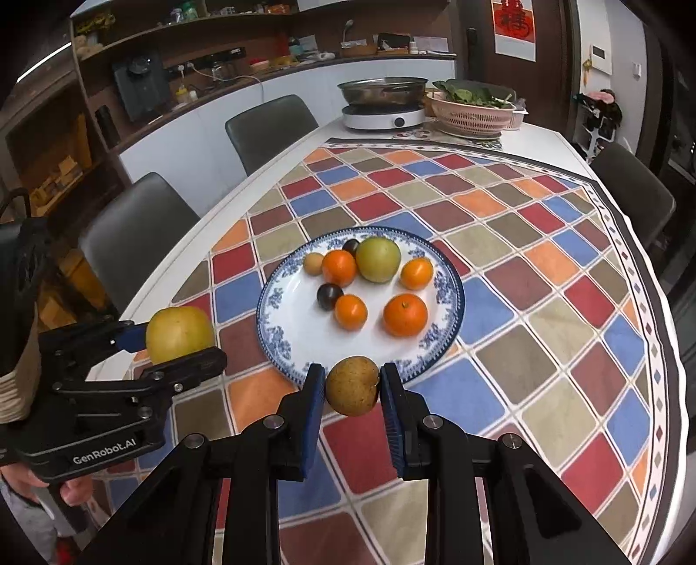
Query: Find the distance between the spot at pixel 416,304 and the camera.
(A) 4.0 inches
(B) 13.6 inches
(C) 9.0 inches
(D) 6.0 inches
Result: (C) 9.0 inches
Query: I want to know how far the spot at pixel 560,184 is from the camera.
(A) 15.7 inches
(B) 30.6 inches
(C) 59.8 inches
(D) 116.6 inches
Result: (A) 15.7 inches
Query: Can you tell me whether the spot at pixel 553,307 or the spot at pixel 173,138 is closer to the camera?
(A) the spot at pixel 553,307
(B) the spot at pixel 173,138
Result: (A) the spot at pixel 553,307
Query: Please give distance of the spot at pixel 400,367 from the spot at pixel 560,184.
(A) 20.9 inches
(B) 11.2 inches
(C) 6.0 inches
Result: (A) 20.9 inches
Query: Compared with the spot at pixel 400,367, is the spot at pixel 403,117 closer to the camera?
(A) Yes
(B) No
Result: (B) No
